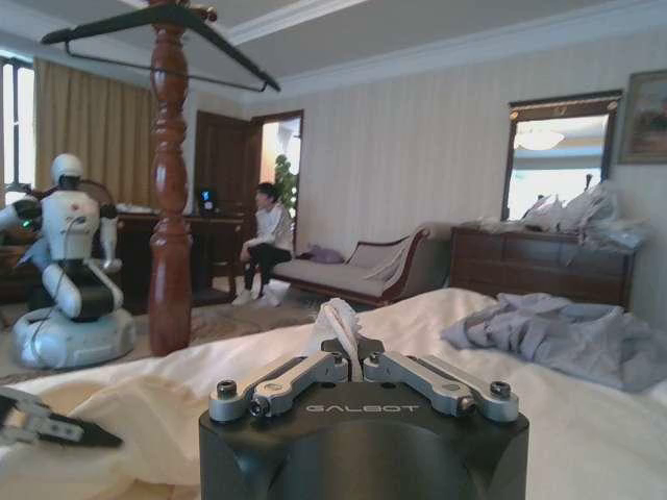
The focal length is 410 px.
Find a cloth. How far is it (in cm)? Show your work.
Position in the image: (274, 223)
Edges: (269, 243), (276, 203)
Size in pixels = sqrt((276 - 269)**2 + (243 - 203)**2) = 41 px
Actual size ~ 39.9 cm
Depth = focal length * actual size / size in pixels = 410 * 39.9 / 41 = 399.0 cm
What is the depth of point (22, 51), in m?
4.065
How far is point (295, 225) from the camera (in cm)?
494.9
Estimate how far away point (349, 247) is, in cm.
441.6
